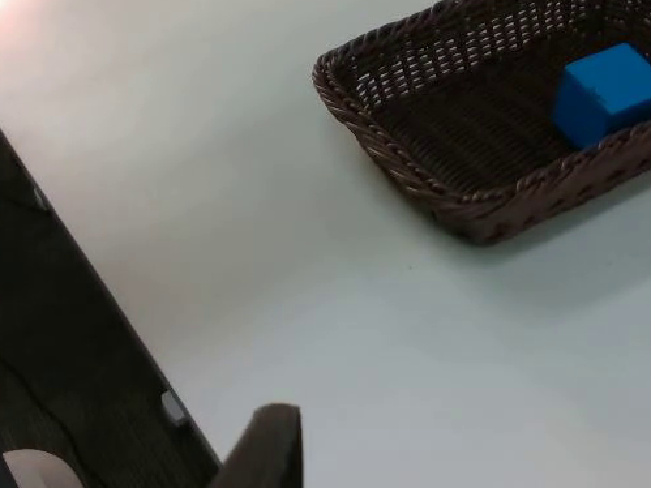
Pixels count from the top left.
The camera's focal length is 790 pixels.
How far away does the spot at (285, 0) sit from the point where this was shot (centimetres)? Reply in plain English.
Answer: The distance from the camera to the spot at (285, 0) comes out to 71.8 centimetres.
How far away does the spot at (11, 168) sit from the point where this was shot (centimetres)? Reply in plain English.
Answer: The distance from the camera to the spot at (11, 168) comes out to 180.3 centimetres.
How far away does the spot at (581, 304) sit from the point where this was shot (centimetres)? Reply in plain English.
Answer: The distance from the camera to the spot at (581, 304) comes out to 47.7 centimetres.
